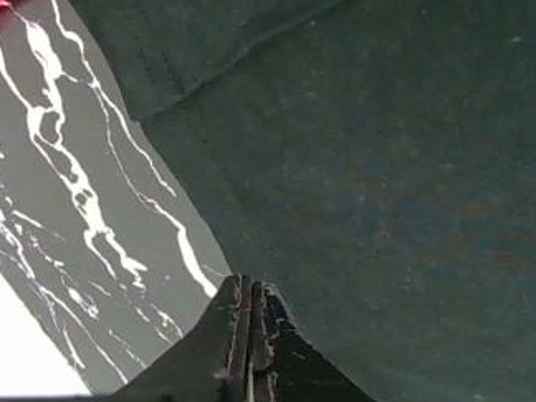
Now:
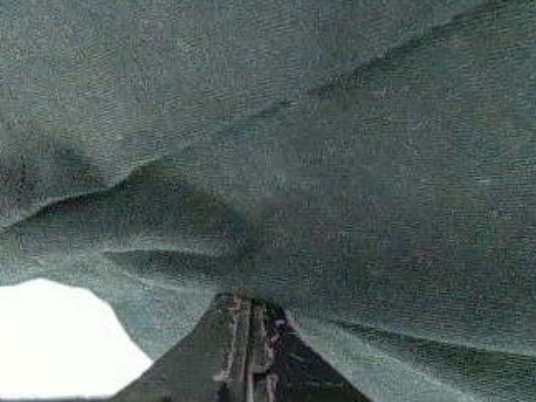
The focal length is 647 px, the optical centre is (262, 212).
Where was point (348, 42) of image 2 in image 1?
out of view
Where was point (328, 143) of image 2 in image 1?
[404, 15]
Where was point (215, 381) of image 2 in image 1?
on the gripper
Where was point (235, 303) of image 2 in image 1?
on the gripper
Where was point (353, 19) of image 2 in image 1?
out of view
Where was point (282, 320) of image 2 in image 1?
on the gripper
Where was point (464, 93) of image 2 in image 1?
out of view
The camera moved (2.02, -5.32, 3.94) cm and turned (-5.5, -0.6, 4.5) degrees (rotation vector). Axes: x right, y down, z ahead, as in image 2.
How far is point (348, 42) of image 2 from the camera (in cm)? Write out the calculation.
Same point in image 1: out of view, so can't triangulate
Estimated depth ≈ 9.6 cm
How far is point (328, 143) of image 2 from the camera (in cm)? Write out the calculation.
Same point in image 1: (404, 15)
Lens distortion: small
Corrected for the turn = (404, 15) rotated by (5.5, 0.6, -4.5) degrees = (397, -67)
Disparity in y = -67 − 143 = -210 px
Pixels from centre = -67 − 212 = -279 px
Depth = (focal length × move down − pixels from centre × move ahead) / disparity = (647 × (-5.32) − (-279) × 3.94) / (-210) = (-3442.04 − (-1099.26)) / (-210) = -2342.78 / (-210) = 11.2 cm
